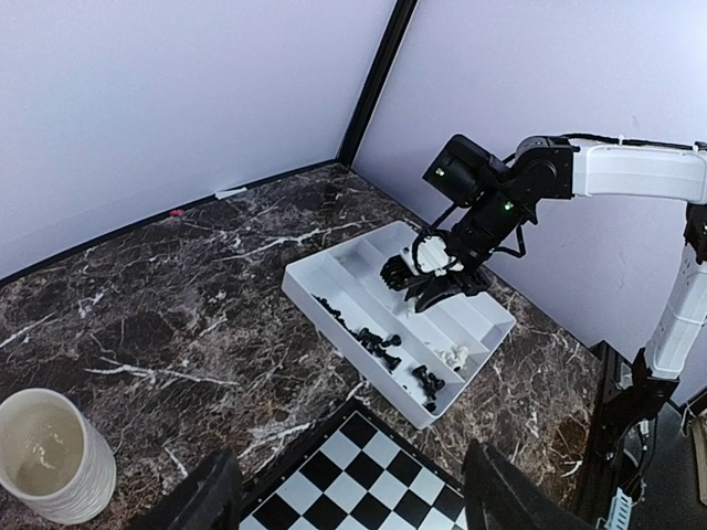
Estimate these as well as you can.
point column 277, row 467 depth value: 0.316 m
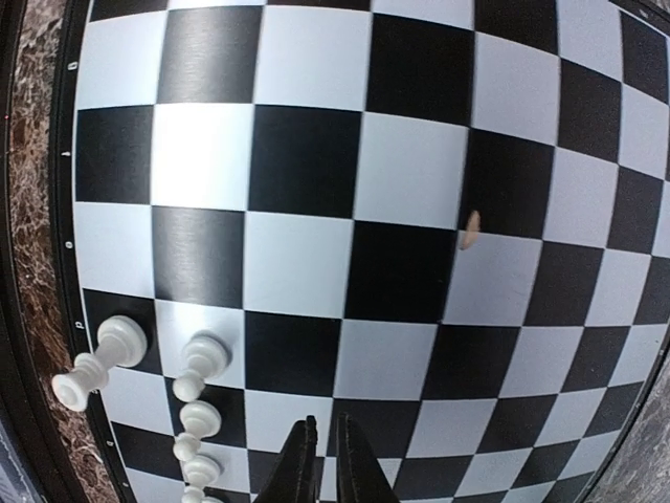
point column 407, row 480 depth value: 0.132 m
